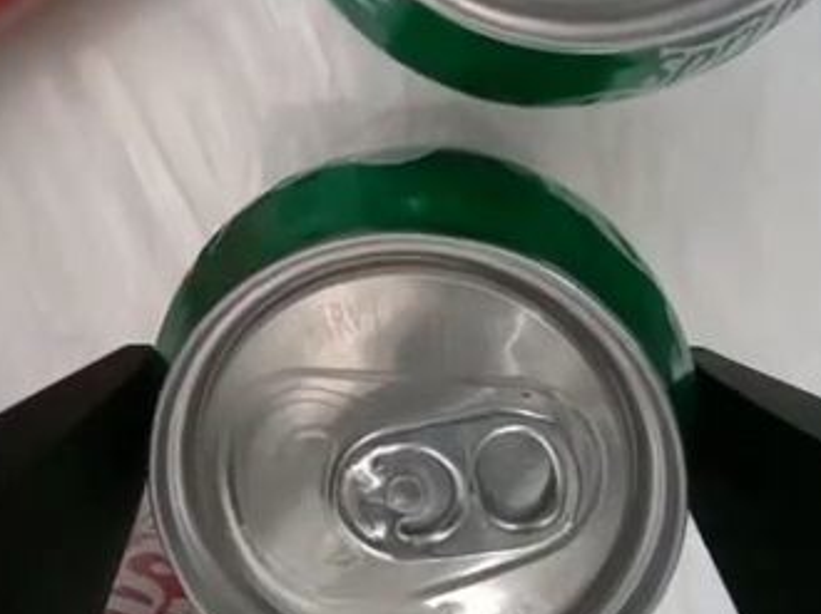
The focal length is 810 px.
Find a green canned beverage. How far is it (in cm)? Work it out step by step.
Pixel: (419, 500)
Endpoints: (160, 414), (675, 422)
Apparent size = √((675 − 160)² + (422 − 414)²) = 515 px
Physical size ≈ 5.5 cm
Distance = focal length × physical size ÷ apparent size = 810 × 5.5 ÷ 515 = 8.7 cm
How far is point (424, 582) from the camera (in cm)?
8.9
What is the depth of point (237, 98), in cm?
20.1
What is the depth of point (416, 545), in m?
0.088
